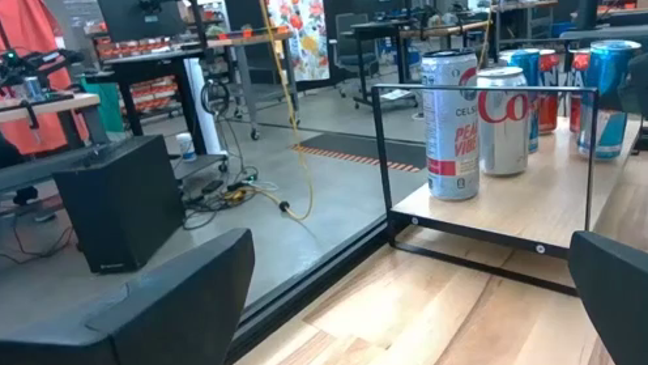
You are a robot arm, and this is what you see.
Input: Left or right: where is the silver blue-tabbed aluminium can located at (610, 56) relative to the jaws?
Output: Confirmed: right.
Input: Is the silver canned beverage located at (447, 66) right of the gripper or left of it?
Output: Right, I think.
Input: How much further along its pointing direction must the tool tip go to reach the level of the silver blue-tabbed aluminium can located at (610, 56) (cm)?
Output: Approx. 37.7 cm.
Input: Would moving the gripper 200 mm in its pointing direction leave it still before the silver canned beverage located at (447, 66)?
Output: Yes.
